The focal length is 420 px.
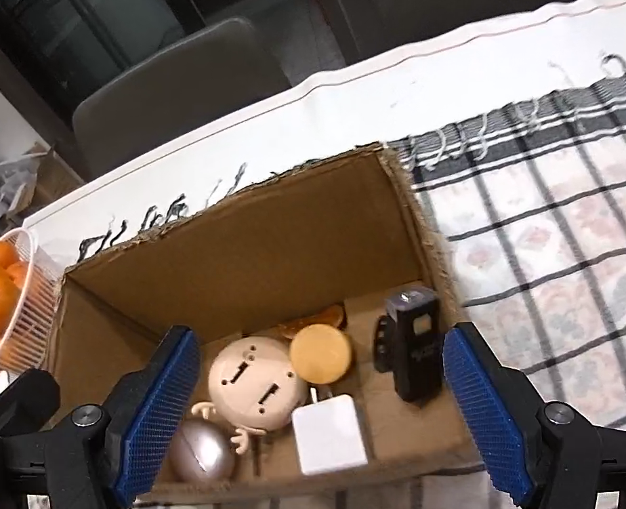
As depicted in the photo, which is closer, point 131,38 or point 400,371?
point 400,371

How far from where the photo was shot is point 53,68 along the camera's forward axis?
1334 millimetres

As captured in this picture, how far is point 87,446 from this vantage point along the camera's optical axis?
0.066 metres

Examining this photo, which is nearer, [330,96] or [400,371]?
[400,371]

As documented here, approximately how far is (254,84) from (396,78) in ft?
0.672

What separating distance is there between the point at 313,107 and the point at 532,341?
0.378m

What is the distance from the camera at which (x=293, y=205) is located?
23.0 cm

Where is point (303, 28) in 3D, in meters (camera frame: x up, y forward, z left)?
(1.317, 2.196, 0.062)

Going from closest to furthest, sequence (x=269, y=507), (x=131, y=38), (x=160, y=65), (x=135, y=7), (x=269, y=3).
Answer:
(x=269, y=507) < (x=160, y=65) < (x=135, y=7) < (x=131, y=38) < (x=269, y=3)

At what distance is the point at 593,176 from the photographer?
301 mm

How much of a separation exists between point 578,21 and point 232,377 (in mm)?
581

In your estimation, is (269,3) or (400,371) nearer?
(400,371)

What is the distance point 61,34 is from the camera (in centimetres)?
122.1

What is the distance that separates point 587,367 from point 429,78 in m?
0.364

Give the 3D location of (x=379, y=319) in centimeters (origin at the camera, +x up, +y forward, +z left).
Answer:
(-4.6, 29.0, -4.6)

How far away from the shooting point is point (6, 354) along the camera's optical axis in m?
0.402

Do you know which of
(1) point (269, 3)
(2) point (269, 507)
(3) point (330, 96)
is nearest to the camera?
(2) point (269, 507)

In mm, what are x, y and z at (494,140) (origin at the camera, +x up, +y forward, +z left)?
(107, 365, -176)

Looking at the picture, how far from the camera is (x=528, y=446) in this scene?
0.067m

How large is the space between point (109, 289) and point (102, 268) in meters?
0.025

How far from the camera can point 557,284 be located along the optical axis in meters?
0.274

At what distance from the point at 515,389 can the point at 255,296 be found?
23.7 centimetres

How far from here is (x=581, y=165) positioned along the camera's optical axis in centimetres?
31.1
